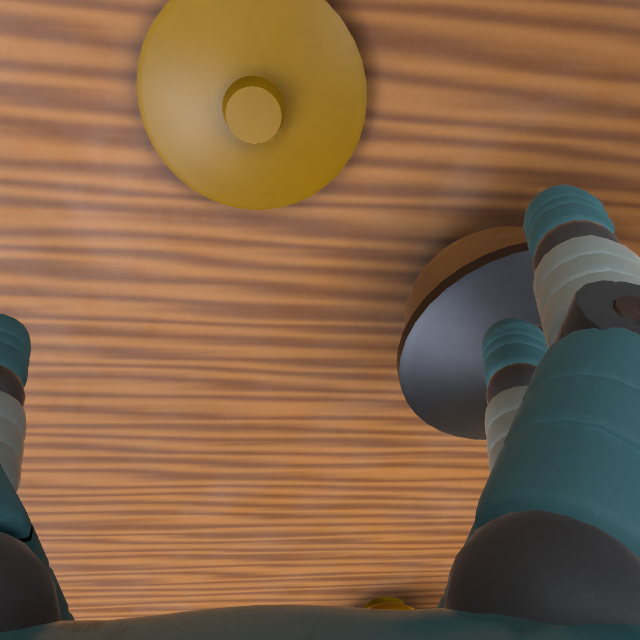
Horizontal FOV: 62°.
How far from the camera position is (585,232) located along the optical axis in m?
0.099

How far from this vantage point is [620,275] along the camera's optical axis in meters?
0.084

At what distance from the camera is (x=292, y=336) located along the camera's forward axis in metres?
0.309

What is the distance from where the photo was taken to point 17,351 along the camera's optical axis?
0.122 metres

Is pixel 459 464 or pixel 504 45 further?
pixel 459 464

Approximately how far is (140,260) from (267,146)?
0.305 feet

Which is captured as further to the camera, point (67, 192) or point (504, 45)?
point (67, 192)

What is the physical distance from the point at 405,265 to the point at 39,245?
0.187 meters

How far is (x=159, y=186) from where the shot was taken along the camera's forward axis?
24.9cm

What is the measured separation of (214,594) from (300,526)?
127 millimetres

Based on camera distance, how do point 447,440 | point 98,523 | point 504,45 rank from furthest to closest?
point 98,523 → point 447,440 → point 504,45

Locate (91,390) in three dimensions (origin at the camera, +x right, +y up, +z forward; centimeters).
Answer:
(-13.9, -4.3, 32.2)

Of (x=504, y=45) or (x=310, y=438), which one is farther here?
(x=310, y=438)

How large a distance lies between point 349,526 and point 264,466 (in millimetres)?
105

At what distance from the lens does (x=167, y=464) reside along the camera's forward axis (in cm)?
36.8

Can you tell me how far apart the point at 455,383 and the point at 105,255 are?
182mm

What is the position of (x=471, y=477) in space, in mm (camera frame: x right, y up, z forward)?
(116, -120, 405)

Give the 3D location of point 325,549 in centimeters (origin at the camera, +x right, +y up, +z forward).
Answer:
(0.5, -19.5, 45.0)

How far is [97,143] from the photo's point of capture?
235mm

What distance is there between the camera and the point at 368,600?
511mm

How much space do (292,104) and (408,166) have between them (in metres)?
0.065

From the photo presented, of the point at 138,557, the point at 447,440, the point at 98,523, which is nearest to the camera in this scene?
the point at 447,440

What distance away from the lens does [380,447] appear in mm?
376
